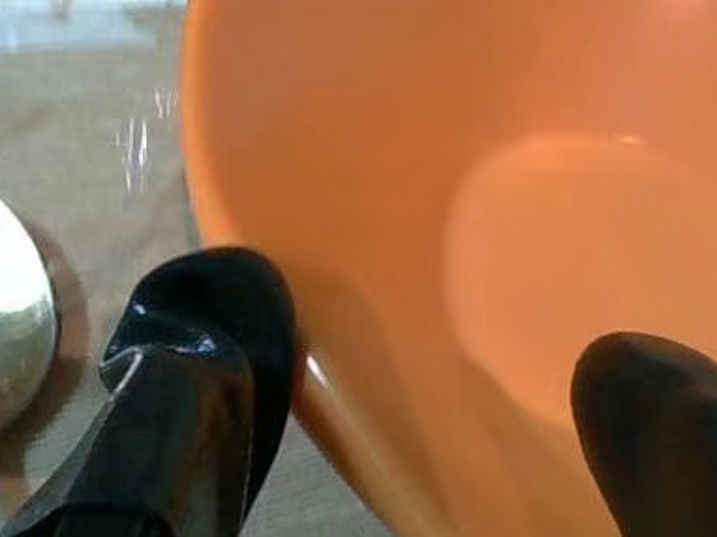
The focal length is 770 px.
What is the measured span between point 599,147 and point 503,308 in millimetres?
61

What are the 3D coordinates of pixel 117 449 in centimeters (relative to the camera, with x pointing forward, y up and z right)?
(6.8, -1.6, -2.2)

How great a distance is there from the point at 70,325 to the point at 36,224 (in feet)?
0.101

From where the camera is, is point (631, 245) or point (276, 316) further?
point (631, 245)

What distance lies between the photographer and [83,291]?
17.1cm

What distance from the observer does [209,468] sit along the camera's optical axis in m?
0.072

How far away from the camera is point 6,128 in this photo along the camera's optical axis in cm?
20.1

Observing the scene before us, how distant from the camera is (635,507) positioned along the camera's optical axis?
0.084 meters

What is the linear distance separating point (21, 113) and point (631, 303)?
0.536 ft

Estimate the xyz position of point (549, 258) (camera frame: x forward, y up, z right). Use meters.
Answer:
(0.180, 0.002, 0.045)

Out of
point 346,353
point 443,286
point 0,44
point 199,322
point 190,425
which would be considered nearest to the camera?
point 190,425

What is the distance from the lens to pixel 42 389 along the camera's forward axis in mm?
154

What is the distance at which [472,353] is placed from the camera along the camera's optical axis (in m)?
0.158

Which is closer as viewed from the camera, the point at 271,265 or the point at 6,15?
the point at 271,265

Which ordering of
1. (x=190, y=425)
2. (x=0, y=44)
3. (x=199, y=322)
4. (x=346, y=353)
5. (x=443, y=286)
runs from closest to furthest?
(x=190, y=425), (x=199, y=322), (x=346, y=353), (x=443, y=286), (x=0, y=44)

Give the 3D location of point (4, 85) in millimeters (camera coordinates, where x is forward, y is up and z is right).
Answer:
(212, 50, -97)

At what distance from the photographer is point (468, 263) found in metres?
0.174

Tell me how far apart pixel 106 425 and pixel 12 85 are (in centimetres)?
17.1

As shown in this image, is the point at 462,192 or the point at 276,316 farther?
the point at 462,192

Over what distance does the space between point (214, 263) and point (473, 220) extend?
95 mm

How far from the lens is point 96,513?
6.3 cm

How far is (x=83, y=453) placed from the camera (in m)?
0.069
